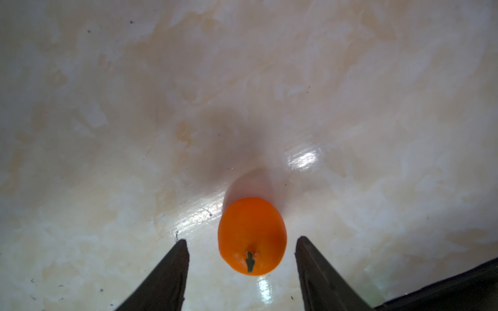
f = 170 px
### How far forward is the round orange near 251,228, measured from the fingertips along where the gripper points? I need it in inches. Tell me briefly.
The gripper's remaining advance to be level with the round orange near 251,228 is 0.2 inches.

